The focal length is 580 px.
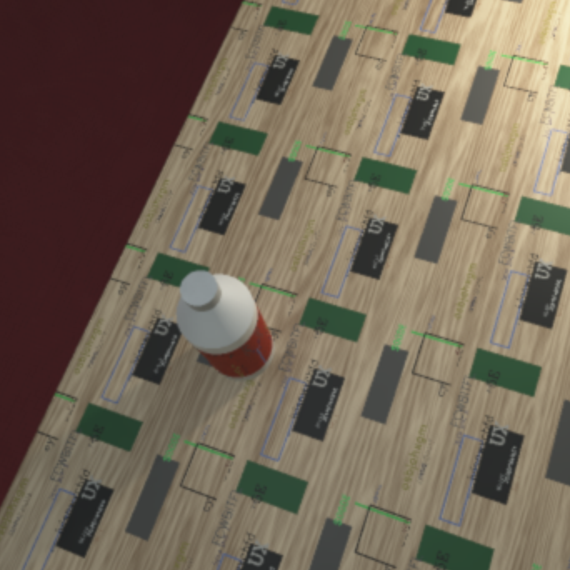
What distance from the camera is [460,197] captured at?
0.646 metres

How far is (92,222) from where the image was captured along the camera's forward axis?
1448mm

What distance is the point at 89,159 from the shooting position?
152.4 cm

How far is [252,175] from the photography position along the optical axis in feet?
2.276

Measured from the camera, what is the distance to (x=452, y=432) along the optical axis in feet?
1.790

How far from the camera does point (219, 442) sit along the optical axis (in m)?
0.574

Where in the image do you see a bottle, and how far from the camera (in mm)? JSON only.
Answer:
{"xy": [224, 325], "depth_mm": 481}

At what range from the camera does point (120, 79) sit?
5.288ft

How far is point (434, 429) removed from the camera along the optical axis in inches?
21.62
